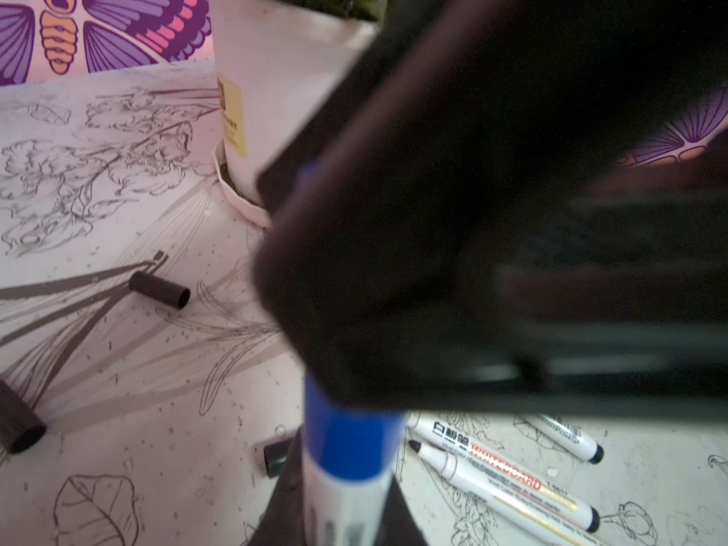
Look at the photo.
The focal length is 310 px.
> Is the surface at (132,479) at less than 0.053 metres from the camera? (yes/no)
No
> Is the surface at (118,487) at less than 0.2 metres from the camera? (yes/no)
Yes
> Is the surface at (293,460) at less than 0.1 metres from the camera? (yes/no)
Yes
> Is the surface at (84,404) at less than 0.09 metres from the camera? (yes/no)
No
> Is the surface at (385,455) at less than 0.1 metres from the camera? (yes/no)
Yes
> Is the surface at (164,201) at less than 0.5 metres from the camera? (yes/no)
Yes
